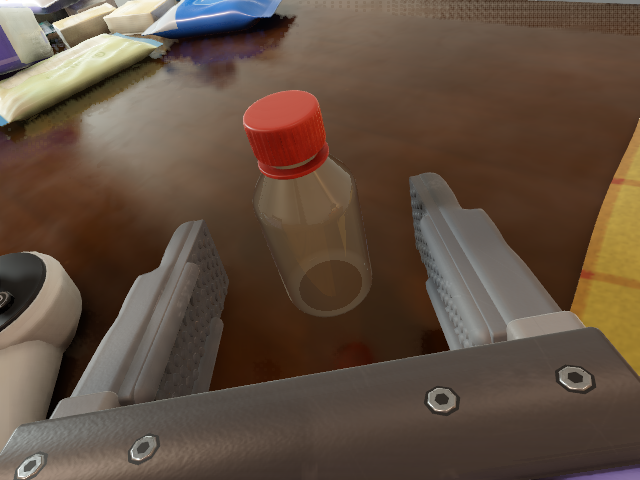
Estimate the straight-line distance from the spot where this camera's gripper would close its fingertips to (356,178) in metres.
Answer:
0.09

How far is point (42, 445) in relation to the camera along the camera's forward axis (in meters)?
0.07

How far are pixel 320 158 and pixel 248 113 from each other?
0.085 ft

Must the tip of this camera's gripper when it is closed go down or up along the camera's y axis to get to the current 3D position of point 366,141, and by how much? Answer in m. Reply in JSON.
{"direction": "up", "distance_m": 0.058}

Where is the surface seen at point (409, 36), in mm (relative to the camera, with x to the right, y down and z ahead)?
(75, -170, 358)

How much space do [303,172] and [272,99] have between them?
0.083 feet

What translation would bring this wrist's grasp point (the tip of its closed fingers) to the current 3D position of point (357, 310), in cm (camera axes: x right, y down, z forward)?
(1.8, 3.2, 2.4)

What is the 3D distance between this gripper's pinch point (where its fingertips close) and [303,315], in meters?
0.04

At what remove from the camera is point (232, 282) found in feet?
0.67

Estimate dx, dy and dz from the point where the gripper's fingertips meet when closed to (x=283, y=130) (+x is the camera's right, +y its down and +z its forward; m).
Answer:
(-0.008, -0.028, -0.032)

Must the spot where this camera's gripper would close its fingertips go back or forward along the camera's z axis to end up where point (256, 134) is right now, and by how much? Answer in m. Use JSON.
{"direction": "back", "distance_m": 0.029}

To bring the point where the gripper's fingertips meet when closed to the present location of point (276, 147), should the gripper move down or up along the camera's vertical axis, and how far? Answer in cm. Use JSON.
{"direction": "up", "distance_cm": 2.4}

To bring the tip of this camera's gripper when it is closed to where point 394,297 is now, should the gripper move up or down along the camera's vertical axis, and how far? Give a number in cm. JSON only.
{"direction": "down", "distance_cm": 2.7}

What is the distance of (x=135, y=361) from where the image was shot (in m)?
0.09

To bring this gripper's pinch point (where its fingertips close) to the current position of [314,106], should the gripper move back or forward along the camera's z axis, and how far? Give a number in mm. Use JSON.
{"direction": "back", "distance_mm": 27}

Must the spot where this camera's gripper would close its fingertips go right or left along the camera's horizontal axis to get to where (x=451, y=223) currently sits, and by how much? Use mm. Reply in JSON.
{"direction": "right", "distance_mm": 37}

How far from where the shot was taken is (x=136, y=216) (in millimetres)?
256

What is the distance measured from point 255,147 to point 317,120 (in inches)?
0.81

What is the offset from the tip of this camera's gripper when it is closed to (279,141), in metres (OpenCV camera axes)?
(-0.009, -0.026, -0.029)

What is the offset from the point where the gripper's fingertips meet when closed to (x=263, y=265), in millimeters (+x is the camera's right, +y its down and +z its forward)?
(-25, 15, 53)
